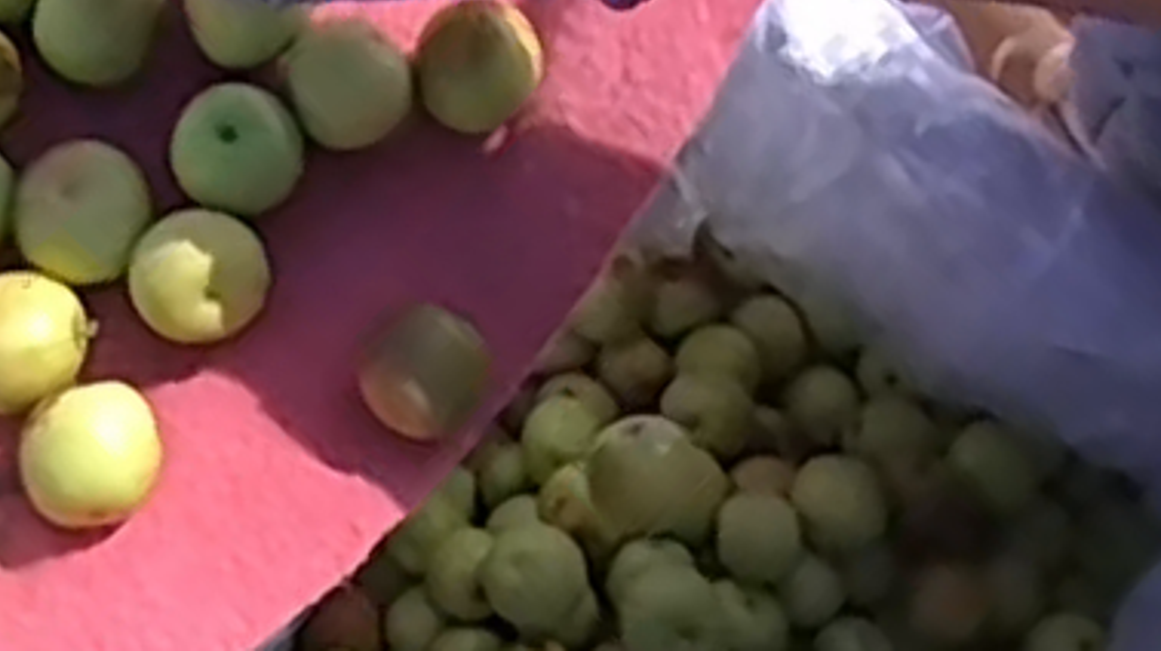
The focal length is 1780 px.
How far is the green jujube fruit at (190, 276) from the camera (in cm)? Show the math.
Endpoints: (126, 276), (271, 276)
Actual size ≈ 3.4 cm
Size in the image = 271 - 126 = 145 px
Depth = focal length × actual size / size in the image = 1780 × 3.4 / 145 = 41.7 cm
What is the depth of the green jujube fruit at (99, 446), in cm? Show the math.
Endpoints: (92, 382), (92, 528)
Actual size ≈ 3.4 cm
Size in the image = 528 - 382 = 146 px
Depth = focal length × actual size / size in the image = 1780 × 3.4 / 146 = 41.5 cm
